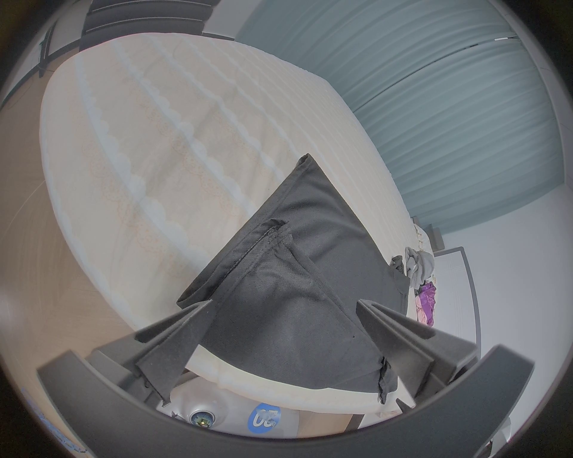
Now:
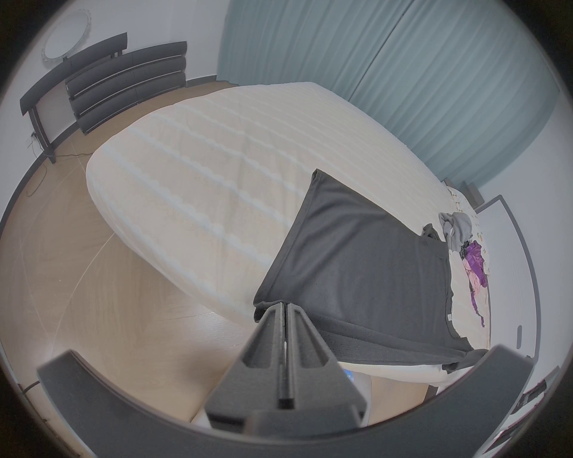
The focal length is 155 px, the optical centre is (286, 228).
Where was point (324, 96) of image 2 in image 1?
[333, 96]
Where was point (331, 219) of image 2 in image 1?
[308, 222]
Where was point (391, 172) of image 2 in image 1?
[375, 192]
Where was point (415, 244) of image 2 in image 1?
[383, 273]
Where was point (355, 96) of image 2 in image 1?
[361, 111]
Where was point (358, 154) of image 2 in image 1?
[351, 161]
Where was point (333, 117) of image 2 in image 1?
[336, 116]
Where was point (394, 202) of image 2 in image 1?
[374, 223]
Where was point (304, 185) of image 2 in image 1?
[286, 167]
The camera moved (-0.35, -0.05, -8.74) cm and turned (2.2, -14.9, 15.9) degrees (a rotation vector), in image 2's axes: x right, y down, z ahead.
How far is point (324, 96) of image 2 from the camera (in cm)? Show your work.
Same point in image 1: (333, 96)
Lens distortion: too large to triangulate
Depth by eye ≈ 78.3 cm
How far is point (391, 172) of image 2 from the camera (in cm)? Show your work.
Same point in image 1: (375, 192)
Lens distortion: too large to triangulate
Depth by eye ≈ 52.1 cm
